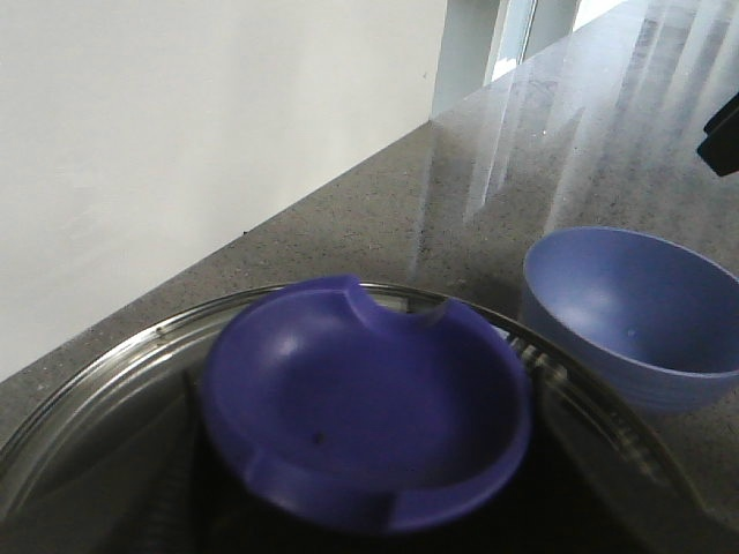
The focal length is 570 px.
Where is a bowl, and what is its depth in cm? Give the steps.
Pixel: (373, 420)
Endpoints: (205, 370), (527, 445)
Size in pixels = √((527 − 205)² + (445 − 370)²) = 331 px
True size ≈ 5.9 cm
Depth = focal length × true size / size in pixels = 570 × 5.9 / 331 = 10.2 cm
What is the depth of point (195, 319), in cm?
18.3
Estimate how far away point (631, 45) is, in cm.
108.4
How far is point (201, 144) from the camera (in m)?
0.404
